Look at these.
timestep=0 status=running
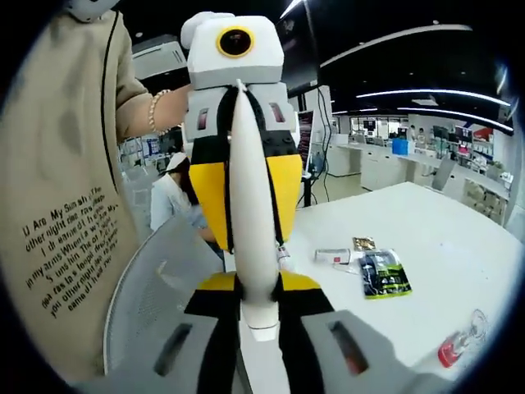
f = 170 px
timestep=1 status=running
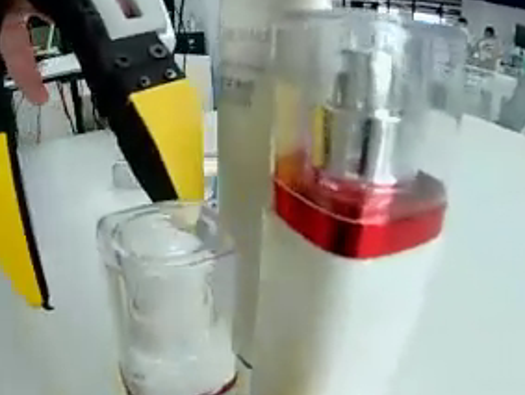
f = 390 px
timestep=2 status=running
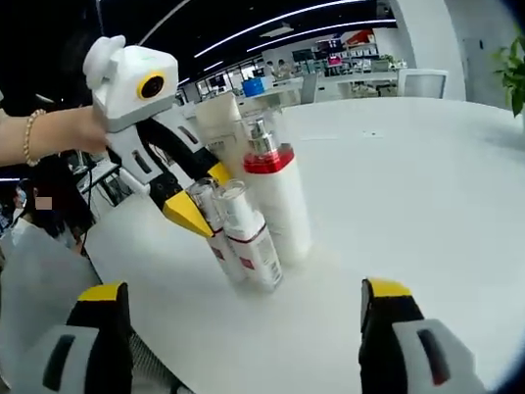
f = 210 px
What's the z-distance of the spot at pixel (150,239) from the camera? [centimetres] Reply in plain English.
It's roughly 34.8 cm from the lens.
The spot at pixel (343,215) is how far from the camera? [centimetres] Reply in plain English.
Depth: 26.5 cm.
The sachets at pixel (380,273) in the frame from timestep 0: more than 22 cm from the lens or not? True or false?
True.
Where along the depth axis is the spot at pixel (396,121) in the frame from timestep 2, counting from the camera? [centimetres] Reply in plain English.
That's 50.3 cm.
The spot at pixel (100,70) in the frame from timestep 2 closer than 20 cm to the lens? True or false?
True.
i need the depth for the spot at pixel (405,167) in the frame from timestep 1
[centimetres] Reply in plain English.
The depth is 8.0 cm.
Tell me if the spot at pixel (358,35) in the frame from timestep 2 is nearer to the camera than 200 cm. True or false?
False.
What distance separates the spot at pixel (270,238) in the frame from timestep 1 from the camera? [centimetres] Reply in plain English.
9.9 cm.
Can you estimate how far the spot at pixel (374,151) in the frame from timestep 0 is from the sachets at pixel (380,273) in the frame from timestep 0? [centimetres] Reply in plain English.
Estimated: 278.1 cm.
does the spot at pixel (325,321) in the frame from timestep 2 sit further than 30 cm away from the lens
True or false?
False.
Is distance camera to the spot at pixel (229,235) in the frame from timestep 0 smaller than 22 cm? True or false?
True.
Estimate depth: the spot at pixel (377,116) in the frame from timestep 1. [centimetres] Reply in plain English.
7.8 cm or so.
